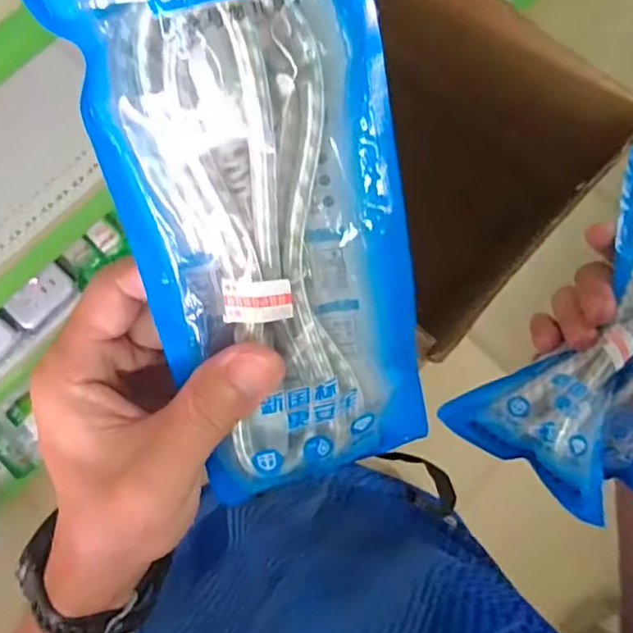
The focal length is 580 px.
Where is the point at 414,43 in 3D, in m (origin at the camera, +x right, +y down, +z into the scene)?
(0.146, -0.418, 0.864)

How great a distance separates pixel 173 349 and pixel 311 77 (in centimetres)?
10.6

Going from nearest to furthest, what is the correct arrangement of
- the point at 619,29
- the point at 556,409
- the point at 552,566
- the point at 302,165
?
the point at 302,165
the point at 556,409
the point at 552,566
the point at 619,29

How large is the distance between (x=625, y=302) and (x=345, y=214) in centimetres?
22.7

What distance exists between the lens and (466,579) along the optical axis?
38.9cm

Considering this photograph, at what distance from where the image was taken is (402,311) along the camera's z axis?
21.9cm

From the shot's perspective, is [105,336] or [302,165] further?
[105,336]

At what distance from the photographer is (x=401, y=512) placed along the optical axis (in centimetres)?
50.5

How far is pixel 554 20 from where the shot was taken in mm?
1992

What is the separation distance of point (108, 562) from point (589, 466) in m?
0.260

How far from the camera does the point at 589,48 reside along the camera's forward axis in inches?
79.97

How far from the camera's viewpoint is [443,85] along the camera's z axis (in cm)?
89.1

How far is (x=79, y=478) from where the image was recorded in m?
0.206

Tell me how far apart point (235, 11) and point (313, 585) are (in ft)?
1.056

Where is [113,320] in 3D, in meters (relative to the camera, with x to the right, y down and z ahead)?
(-0.074, 0.001, 0.204)

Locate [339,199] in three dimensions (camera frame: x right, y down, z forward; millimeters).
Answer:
(7, -40, 196)

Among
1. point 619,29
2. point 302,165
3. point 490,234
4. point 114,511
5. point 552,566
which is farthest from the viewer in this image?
point 619,29

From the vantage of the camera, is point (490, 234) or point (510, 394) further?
point (490, 234)

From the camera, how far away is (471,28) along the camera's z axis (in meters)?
0.798

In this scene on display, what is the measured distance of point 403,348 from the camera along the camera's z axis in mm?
235

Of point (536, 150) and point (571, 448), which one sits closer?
point (571, 448)

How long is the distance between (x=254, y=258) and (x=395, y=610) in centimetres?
23.5

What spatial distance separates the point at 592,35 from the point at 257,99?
227.6 cm
